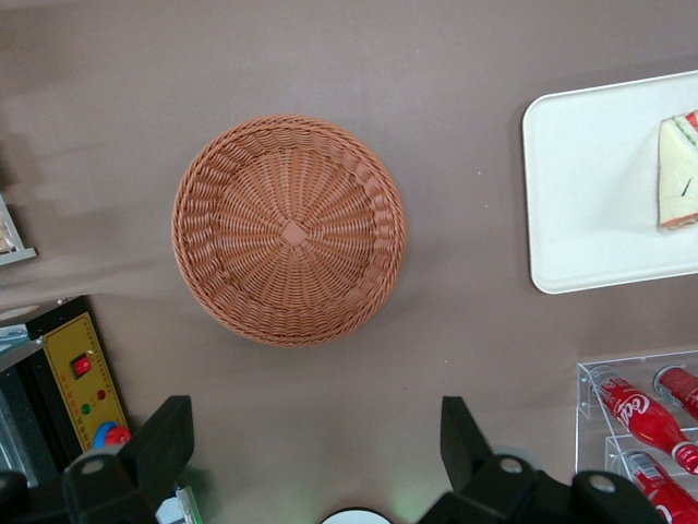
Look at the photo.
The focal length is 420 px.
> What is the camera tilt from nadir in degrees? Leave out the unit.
13
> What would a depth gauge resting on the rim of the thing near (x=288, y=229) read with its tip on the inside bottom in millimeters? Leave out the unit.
44
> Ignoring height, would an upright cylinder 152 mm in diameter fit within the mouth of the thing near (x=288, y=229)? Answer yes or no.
yes
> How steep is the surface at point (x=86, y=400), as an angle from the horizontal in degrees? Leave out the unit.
88
